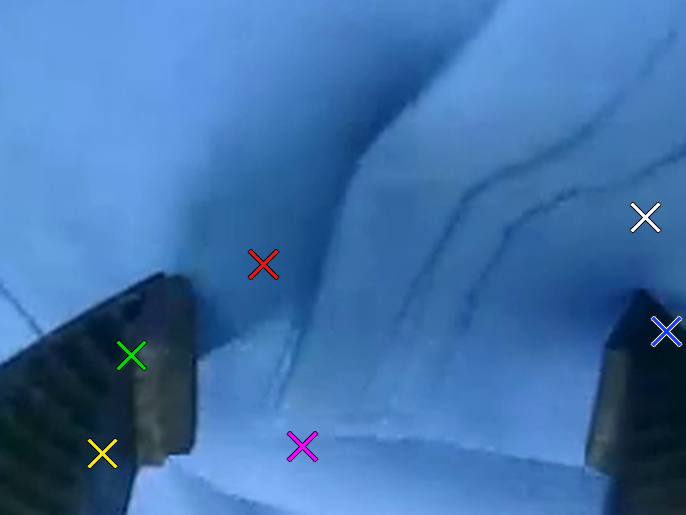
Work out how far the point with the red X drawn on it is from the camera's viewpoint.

Its depth is about 13.7 cm.

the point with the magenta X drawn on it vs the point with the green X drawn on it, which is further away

The point with the magenta X drawn on it is further.

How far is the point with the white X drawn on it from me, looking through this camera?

Close to 12.3 cm.

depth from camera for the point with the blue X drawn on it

Estimated at 12.0 cm.

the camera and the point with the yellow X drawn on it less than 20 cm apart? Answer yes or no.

Yes

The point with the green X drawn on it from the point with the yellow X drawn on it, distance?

Somewhere around 1.3 cm.

